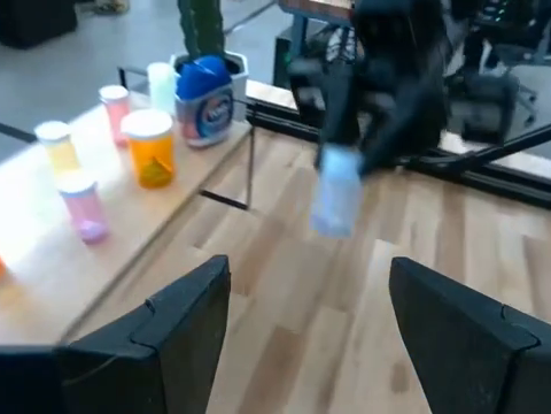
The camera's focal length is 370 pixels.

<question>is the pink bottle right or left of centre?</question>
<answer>left</answer>
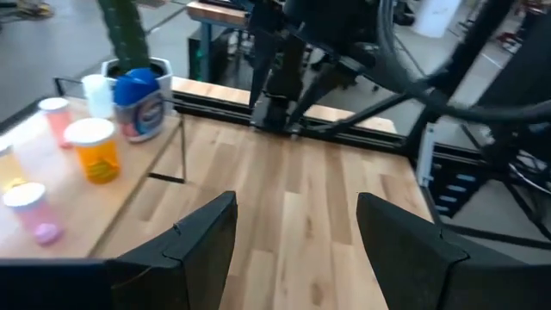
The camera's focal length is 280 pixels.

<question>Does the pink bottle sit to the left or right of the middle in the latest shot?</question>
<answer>left</answer>
